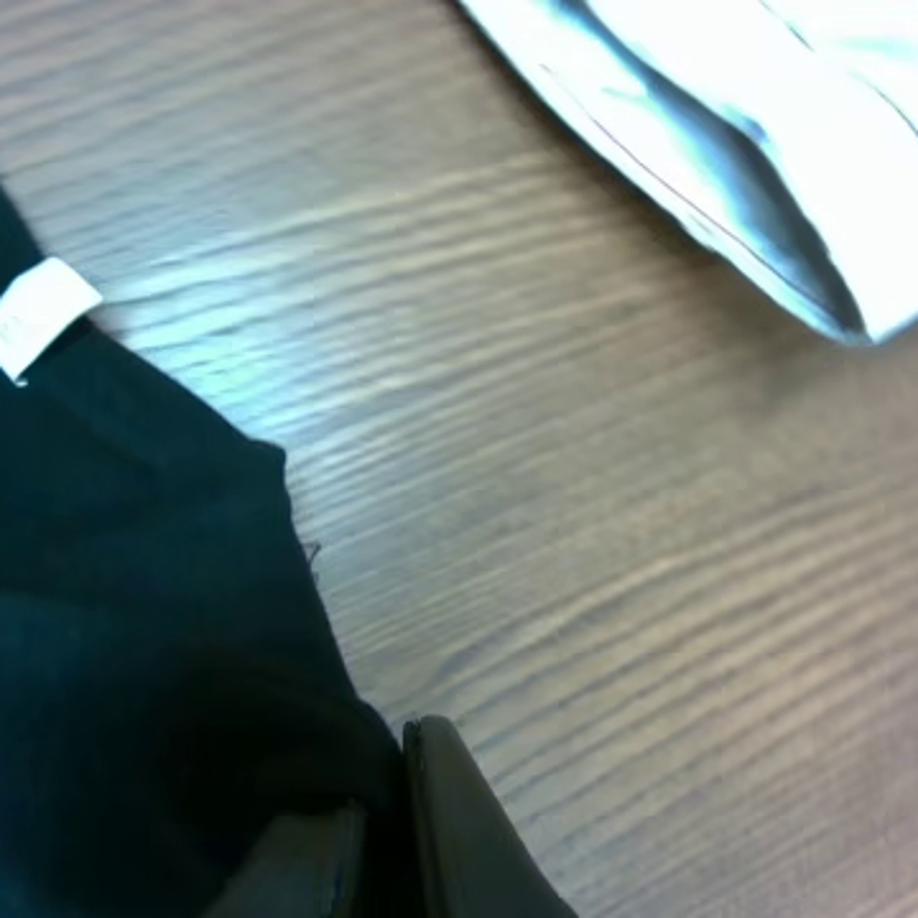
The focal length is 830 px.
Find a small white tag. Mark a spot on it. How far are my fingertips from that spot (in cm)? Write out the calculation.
Where the fingertips would meet: pixel (386, 759), depth ≈ 9.5 cm
Small white tag: pixel (47, 297), depth ≈ 27.2 cm
Forward = object depth − fingertip depth = 27.2 − 9.5 = 17.7 cm
Right of the fingertips ≈ -11.2 cm
Down from the fingertips ≈ -8.7 cm
Total distance = √(forward² + right² + down²) = √(17.7² + (-11.2)² + (-8.7)²) = 22.7 cm
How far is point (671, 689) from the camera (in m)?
0.302
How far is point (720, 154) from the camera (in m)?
0.268
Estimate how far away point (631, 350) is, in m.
0.315
